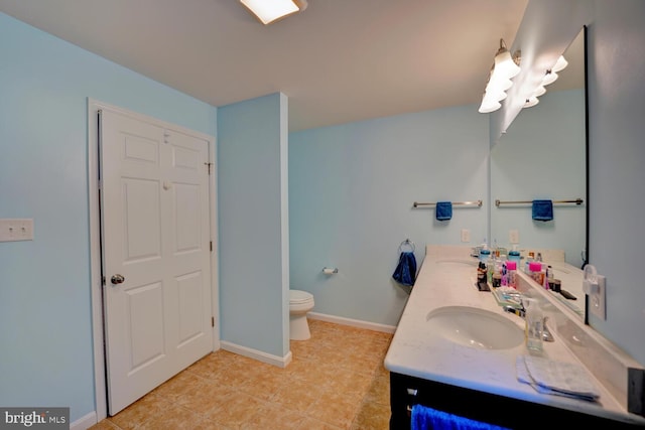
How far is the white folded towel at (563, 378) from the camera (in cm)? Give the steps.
Edges: (517, 376), (598, 390)
True span ≈ 22.5 cm
Span in pixels = √((598 - 517)² + (390 - 376)²) = 82 px
Focal length ≈ 260 px
Distance from the camera = focal length · true span / span in pixels = 260 · 22.5 / 82 = 71.3 cm
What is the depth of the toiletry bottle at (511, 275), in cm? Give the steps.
Edges: (511, 260), (509, 286)
True span ≈ 14.8 cm
Span in pixels = √((511 - 509)² + (286 - 260)²) = 26 px
Distance from the camera = focal length · true span / span in pixels = 260 · 14.8 / 26 = 148.0 cm
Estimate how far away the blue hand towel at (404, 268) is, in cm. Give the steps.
Edges: (404, 251), (404, 285)
True span ≈ 34.1 cm
Span in pixels = 285 - 251 = 34 px
Distance from the camera = focal length · true span / span in pixels = 260 · 34.1 / 34 = 260.8 cm
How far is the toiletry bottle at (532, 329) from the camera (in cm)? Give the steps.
Edges: (532, 298), (536, 354)
True span ≈ 19.6 cm
Span in pixels = √((536 - 532)² + (354 - 298)²) = 56 px
Distance from the camera = focal length · true span / span in pixels = 260 · 19.6 / 56 = 91.0 cm
